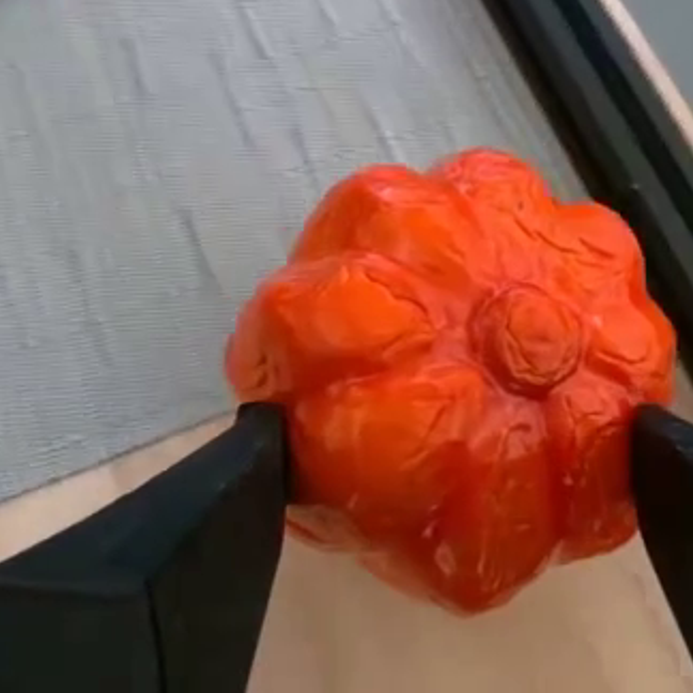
Prompt: In this image, how far are the gripper's fingertips from the grey cloth located at [43, 242]?
A. 0.070 metres
B. 0.115 metres
Response: B.

